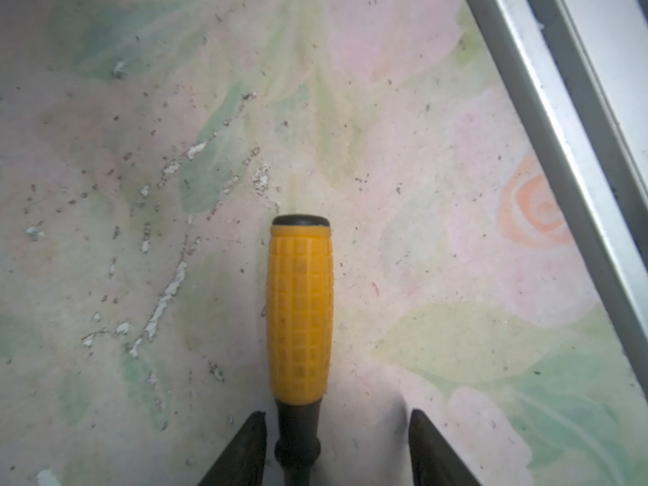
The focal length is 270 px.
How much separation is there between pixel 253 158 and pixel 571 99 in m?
0.11

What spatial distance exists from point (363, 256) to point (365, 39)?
71 mm

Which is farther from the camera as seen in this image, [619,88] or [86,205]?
[86,205]

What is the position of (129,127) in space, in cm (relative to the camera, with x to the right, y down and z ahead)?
(-7.3, -4.1, 10.9)

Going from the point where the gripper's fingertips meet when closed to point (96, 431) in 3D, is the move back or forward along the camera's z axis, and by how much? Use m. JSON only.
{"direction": "forward", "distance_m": 0.020}

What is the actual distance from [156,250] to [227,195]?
3.4cm

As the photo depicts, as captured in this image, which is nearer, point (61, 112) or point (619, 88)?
point (619, 88)

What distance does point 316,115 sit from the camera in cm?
10.0

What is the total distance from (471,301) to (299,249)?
0.06 meters

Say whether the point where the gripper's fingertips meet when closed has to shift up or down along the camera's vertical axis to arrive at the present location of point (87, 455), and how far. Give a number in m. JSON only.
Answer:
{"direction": "down", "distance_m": 0.026}

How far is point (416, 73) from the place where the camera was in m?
0.10

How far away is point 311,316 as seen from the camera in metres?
0.08

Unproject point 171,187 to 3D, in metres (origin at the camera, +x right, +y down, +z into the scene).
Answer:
(-0.057, -0.019, 0.107)

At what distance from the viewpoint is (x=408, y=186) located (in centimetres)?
9.6

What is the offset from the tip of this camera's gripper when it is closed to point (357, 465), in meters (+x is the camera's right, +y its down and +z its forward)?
(0.008, 0.022, 0.005)

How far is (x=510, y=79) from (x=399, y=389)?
0.358 feet

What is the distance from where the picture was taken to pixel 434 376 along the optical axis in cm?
9.5

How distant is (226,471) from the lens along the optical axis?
2.61 inches

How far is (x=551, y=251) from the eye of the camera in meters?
0.09

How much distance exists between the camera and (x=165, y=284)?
10.8 cm

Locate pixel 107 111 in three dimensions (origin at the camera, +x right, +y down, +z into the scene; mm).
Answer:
(-81, -47, 110)

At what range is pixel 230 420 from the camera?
4.14 inches

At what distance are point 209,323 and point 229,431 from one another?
0.04 metres

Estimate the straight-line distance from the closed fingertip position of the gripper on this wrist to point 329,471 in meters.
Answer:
0.03
